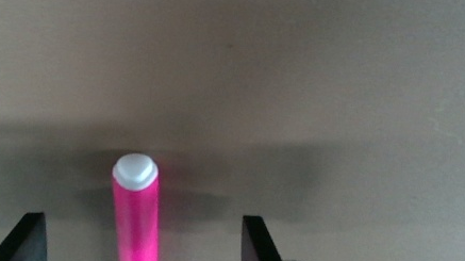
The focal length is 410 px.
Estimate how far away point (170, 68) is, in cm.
13.1
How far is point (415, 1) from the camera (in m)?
0.12
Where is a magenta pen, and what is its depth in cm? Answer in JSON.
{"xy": [136, 250], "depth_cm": 15.5}
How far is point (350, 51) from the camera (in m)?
0.13
